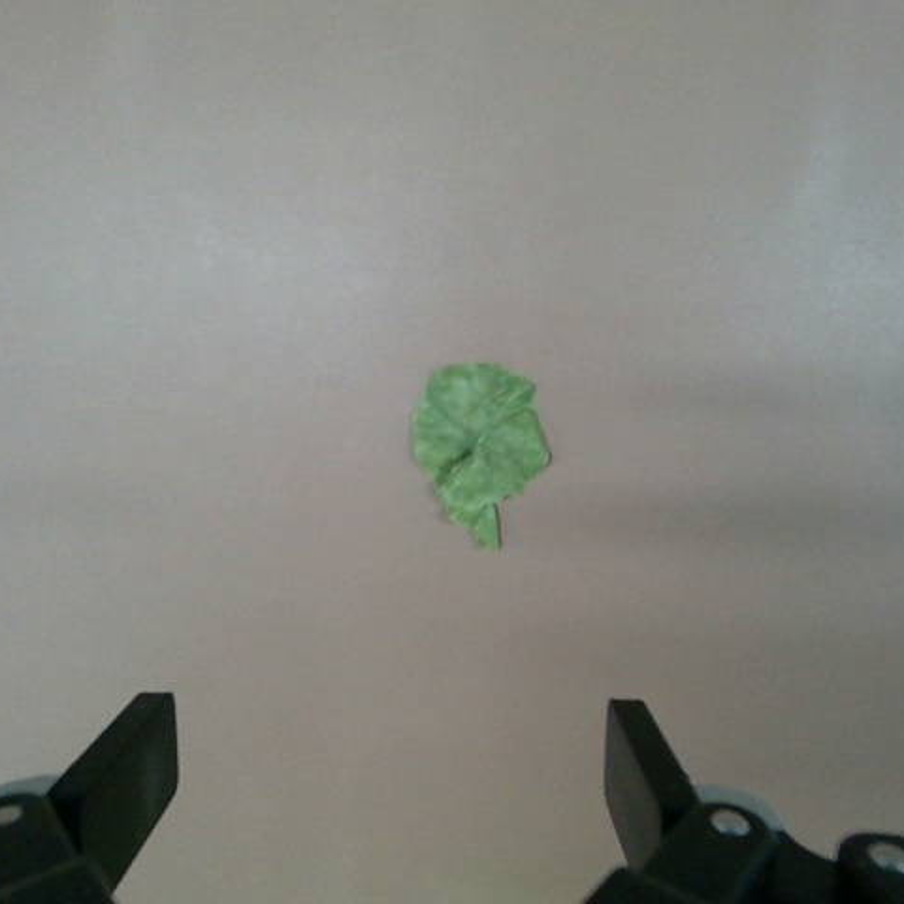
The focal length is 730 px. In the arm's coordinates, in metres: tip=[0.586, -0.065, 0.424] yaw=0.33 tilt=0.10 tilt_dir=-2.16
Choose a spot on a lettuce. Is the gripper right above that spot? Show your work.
Lettuce: pixel (477, 445)
Going straight down, the gripper lands at: (466, 461)
Gap right in the image ≈ 0.009 m
Gap up in the image ≈ 0.013 m
Image right, in the arm's axes = (cos(yaw), sin(yaw)) = (cos(0.33), sin(0.33)) = (0.946, 0.324)
Image up, in the arm's axes = (-sin(yaw), cos(yaw)) = (-0.324, 0.946)
Move = gap right × image right + gap up × image up = 0.009 × (0.946, 0.324) + 0.013 × (-0.324, 0.946) = (0.004, 0.015) m
New position = tip + move = (0.586, -0.065) + (0.004, 0.015) = (0.590, -0.050) m
Distance to move = √(0.004² + 0.015²) = 0.016 m
Lined up (within 0.02 m)? 0.016 < 0.02, so yes
